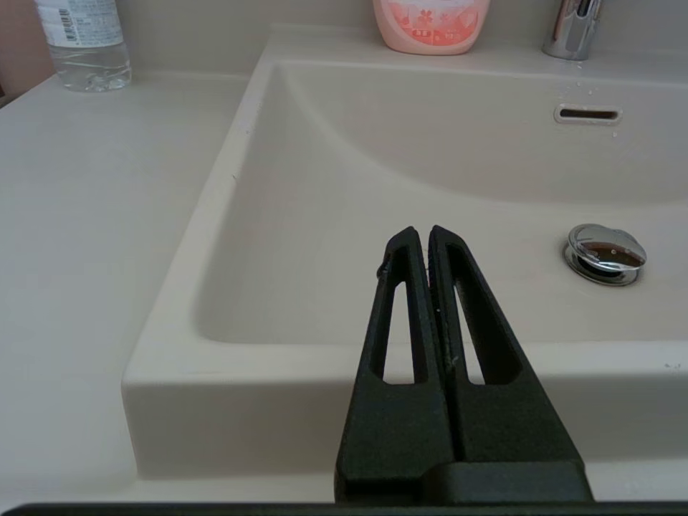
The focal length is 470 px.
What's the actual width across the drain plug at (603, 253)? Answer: 6.2 centimeters
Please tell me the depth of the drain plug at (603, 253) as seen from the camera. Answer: 39.1 centimeters
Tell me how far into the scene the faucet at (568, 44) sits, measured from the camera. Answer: 45.4 centimeters
